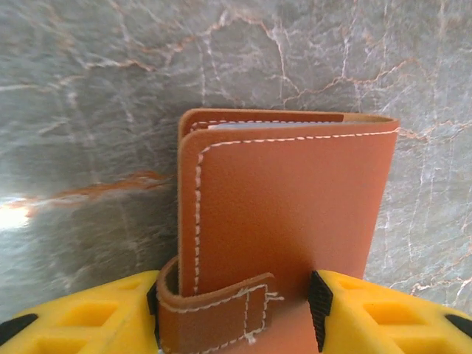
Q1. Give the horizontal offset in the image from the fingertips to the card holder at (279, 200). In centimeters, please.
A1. 1.0 centimeters right.

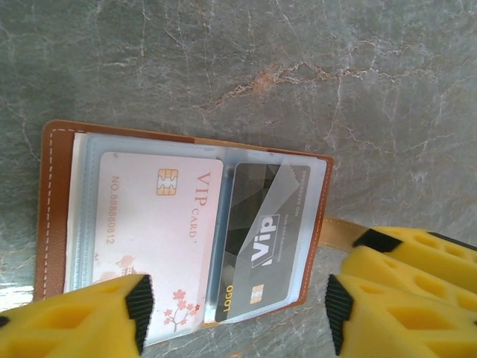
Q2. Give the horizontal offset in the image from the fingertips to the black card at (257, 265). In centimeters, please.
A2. 1.1 centimeters right.

